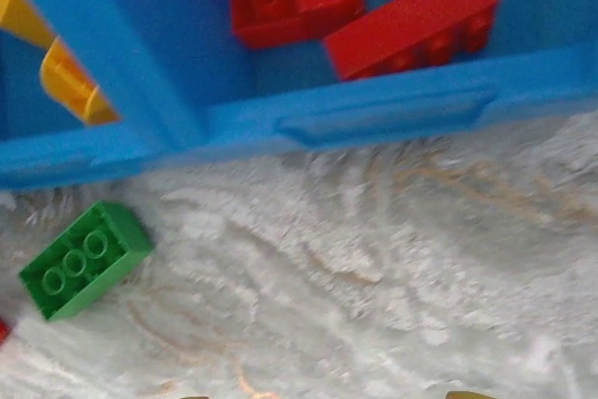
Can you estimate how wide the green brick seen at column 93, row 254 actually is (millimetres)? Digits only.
36

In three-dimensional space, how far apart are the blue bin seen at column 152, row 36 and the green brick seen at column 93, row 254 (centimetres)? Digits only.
12.6

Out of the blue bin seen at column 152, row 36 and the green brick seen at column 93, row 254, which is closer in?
blue bin

